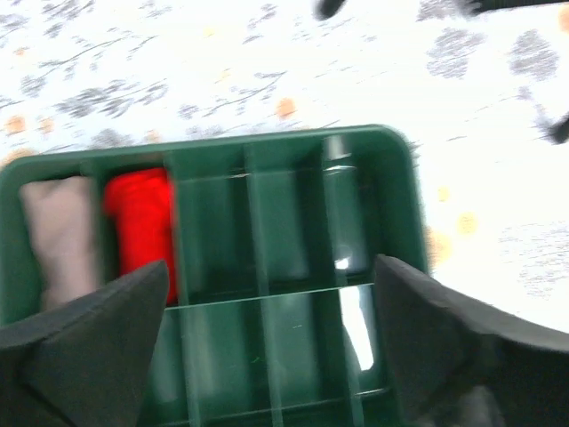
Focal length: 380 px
From the viewpoint of this photo, the spot at (116, 223) is 309 mm away.
The spot at (134, 38) sits 365 mm from the camera.
From the spot at (256, 253) to the spot at (116, 223) it is 119 mm.
The distance between the lens and the spot at (177, 401) is 327 mm.
The distance from the spot at (177, 401) to the spot at (356, 398) is 157 mm.
The image puts the spot at (256, 253) at a depth of 330 mm.
